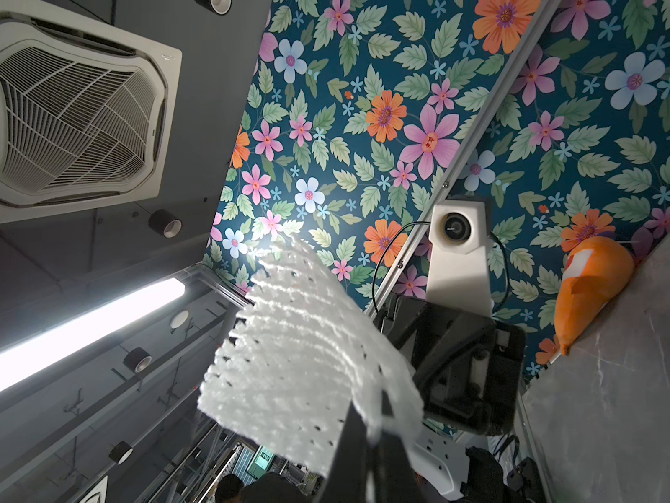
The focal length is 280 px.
> Find the distance between the point at [361, 319] and the camera. Roughly is fine. Reply in plain English.
Depth: 112mm.
> Depth of the point at [383, 255] from the viewer? Roughly is fine. Reply in plain English.
Around 730mm.
> Which of the point at [88, 148] or the point at [642, 190] is the shorter distance from the camera? Reply in plain English.
Looks like the point at [642, 190].
> Is the point at [83, 145] more than 3000mm from where the picture was taken?
nope
